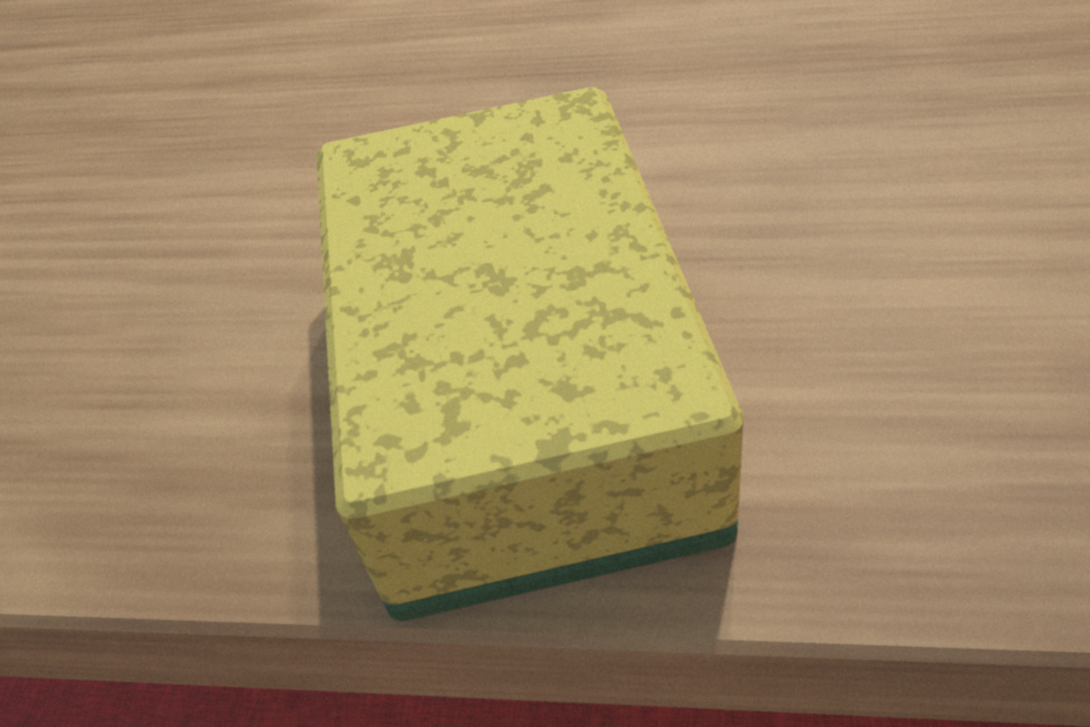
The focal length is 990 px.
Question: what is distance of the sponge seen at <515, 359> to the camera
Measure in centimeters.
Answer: 18.5 cm

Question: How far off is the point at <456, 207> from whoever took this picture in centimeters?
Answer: 21.7 cm

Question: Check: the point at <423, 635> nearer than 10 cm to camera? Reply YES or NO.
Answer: NO

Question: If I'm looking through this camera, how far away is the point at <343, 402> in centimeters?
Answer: 18.3 cm

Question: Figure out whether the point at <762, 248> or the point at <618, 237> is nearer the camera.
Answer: the point at <618, 237>

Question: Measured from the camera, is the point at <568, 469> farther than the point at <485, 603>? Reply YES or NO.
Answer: NO

